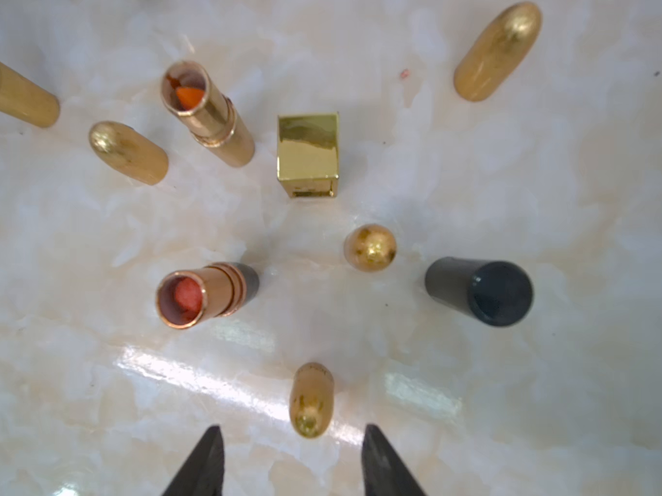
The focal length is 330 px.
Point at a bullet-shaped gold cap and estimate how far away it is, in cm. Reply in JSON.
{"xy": [126, 150], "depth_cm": 13.5}
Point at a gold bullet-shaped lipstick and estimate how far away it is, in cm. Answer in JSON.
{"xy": [505, 41], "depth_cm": 11.6}
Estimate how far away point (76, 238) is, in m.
0.170
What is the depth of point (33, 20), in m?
0.172
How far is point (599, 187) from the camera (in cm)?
14.1
